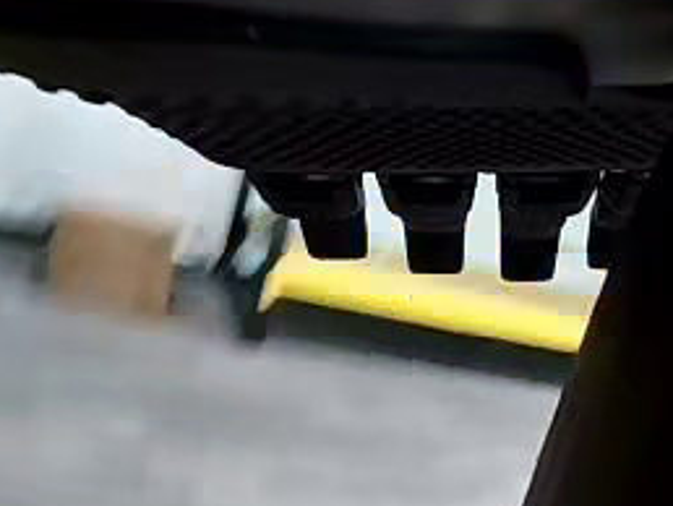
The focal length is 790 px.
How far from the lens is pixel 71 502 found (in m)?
1.063

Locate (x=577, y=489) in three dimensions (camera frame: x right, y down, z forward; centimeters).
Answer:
(2.3, 2.3, 7.2)

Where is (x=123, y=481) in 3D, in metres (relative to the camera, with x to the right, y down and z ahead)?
(-0.282, 0.310, 1.122)

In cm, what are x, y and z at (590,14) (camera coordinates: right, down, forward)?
(1.8, -1.7, 5.5)

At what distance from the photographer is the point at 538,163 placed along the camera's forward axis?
0.310 feet

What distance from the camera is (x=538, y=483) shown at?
80 mm

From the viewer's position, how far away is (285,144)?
0.093 m

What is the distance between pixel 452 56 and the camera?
0.061 metres

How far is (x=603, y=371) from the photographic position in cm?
7.0

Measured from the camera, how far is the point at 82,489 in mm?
1090

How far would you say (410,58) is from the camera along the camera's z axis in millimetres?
63

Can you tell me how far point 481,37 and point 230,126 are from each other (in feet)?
0.110

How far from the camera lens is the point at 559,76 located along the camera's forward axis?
62mm
